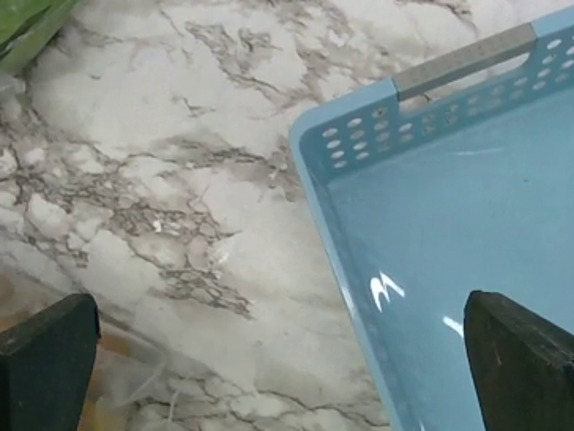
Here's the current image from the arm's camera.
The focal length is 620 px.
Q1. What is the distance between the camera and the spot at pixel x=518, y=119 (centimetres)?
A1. 39.9 centimetres

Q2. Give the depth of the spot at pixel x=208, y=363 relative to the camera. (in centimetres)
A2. 39.9 centimetres

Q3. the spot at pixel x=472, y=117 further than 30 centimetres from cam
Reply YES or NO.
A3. YES

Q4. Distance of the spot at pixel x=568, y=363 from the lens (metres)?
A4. 0.094 metres

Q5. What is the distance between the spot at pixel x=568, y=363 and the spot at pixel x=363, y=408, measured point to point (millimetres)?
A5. 297 millimetres

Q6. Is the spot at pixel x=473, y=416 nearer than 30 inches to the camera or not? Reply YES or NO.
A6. YES

